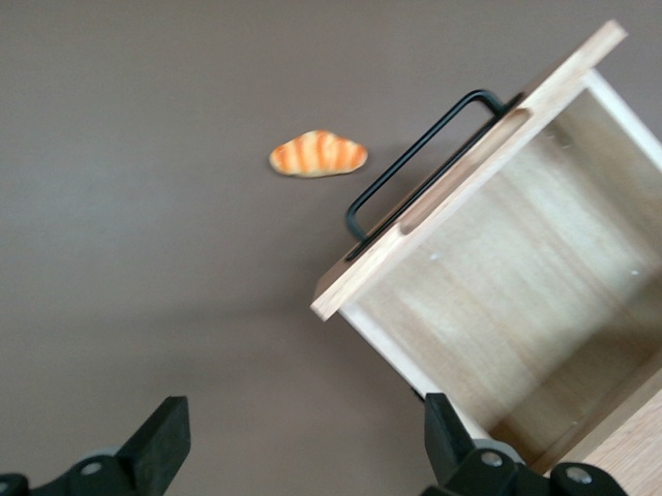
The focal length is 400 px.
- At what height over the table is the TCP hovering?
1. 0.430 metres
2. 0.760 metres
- 1
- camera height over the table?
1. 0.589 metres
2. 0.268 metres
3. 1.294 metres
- 1
